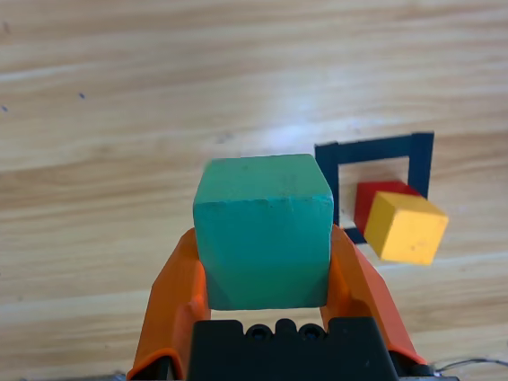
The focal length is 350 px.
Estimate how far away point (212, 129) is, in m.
0.300
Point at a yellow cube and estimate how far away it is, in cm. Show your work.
Position in the image: (405, 226)
Opposite edges: (367, 223), (443, 233)
Apparent span = √((443 − 367)² + (233 − 223)²) = 77 px
Physical span ≈ 5.5 cm
Distance = focal length × physical span ÷ apparent span = 350 × 5.5 ÷ 77 = 25.0 cm
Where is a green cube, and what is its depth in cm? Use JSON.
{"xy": [263, 210], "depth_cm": 10.1}
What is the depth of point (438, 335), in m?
0.390
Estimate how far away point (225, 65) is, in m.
0.279
